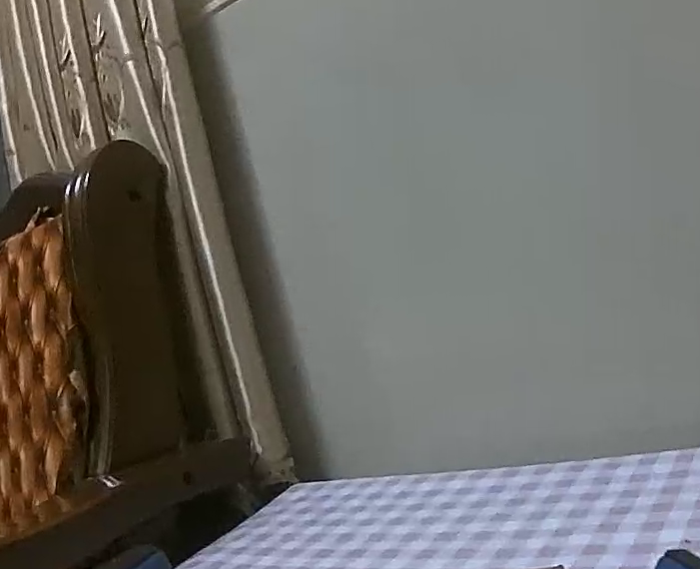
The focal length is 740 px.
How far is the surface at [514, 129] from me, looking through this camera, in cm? approx. 60.6 cm
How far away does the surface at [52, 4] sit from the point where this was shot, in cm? approx. 83.0 cm
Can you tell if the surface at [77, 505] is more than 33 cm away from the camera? yep
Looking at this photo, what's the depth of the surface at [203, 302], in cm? approx. 76.7 cm
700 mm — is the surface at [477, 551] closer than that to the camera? yep
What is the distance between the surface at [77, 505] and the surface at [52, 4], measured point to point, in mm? approx. 608 mm
